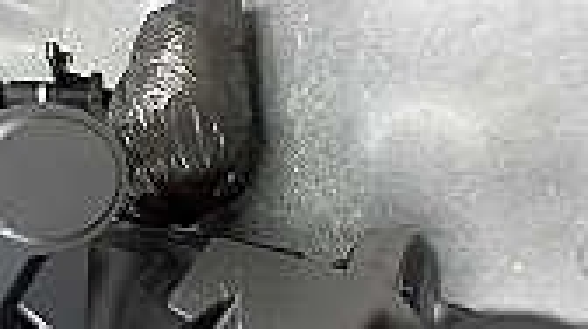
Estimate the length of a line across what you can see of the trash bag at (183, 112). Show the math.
Real span ≈ 17.9 cm
Edges: (109, 118), (245, 108)
Apparent span = sqrt((245 - 109)^2 + (118 - 108)^2) = 136 px
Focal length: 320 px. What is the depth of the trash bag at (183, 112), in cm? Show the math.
Depth = focal length * real span / apparent span = 320 * 17.9 / 136 = 42.1 cm
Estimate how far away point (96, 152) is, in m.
0.25
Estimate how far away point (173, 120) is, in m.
0.41
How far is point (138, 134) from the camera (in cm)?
41.4
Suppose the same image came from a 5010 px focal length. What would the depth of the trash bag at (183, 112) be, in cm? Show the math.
Depth = focal length * real span / apparent span = 5010 * 17.9 / 136 = 659.4 cm
